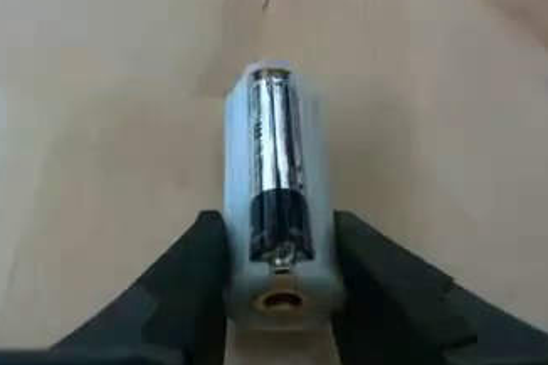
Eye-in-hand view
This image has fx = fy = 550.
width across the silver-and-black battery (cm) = 1.9
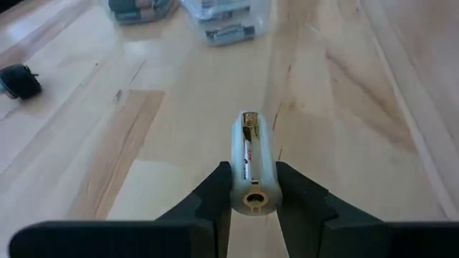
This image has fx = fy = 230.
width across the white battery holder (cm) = 1.9
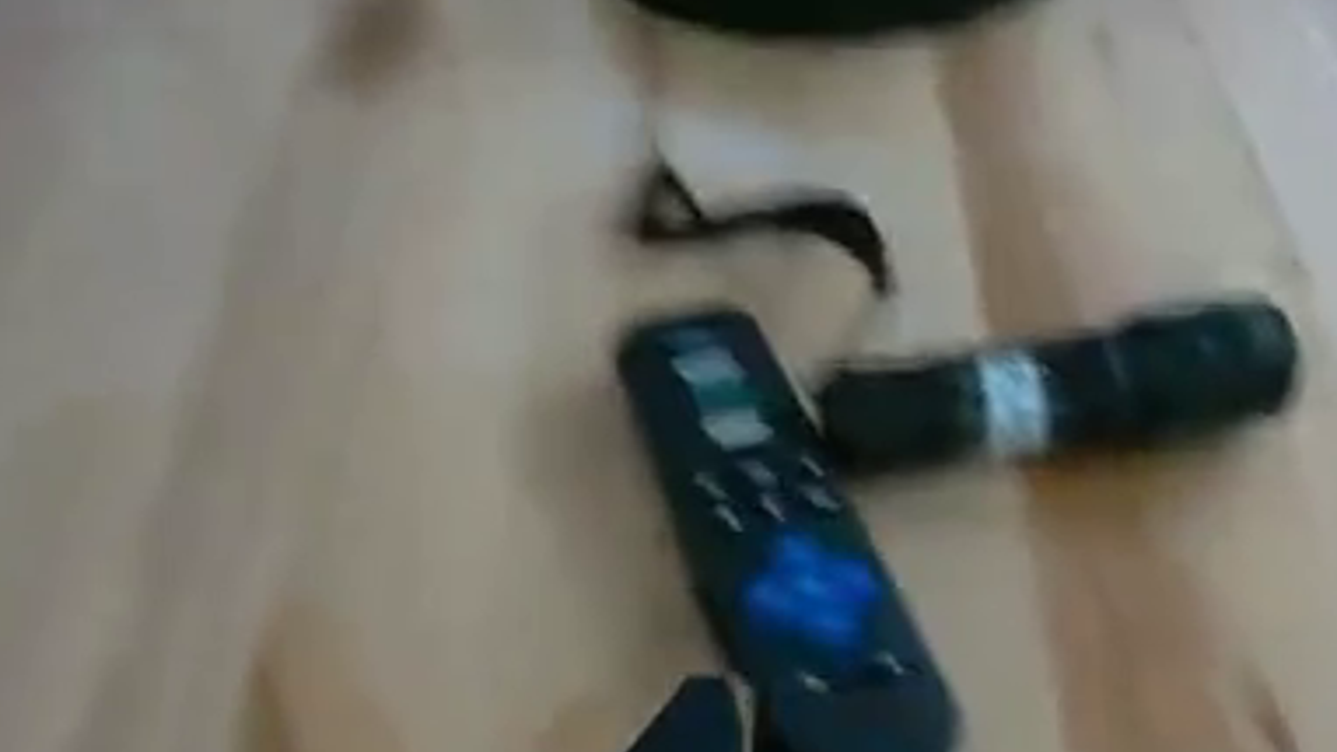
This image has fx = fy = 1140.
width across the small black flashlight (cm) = 2.8
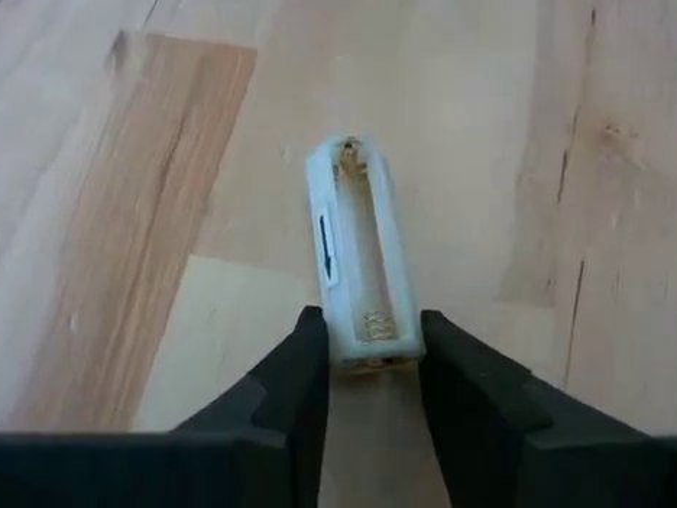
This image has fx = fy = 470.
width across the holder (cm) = 2.0
